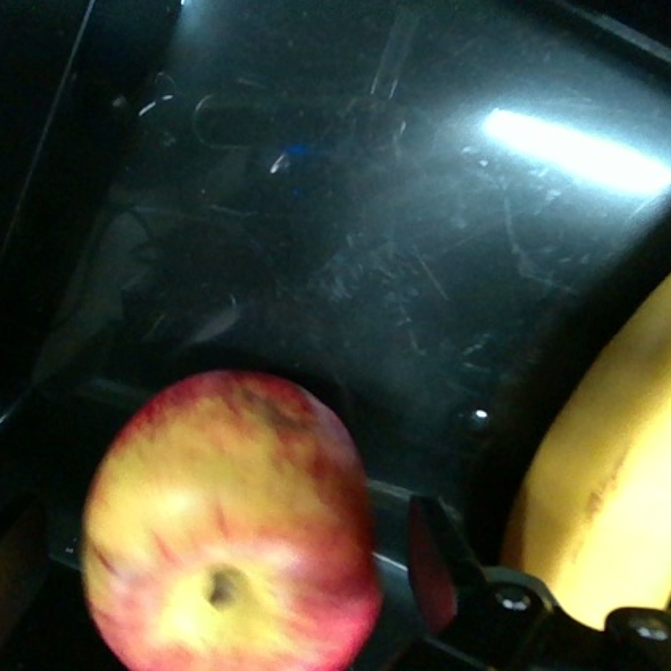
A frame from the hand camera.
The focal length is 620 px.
how far r the fingers from the apple at [228, 523]
Reply in plain English. Answer: That's about 3 centimetres.
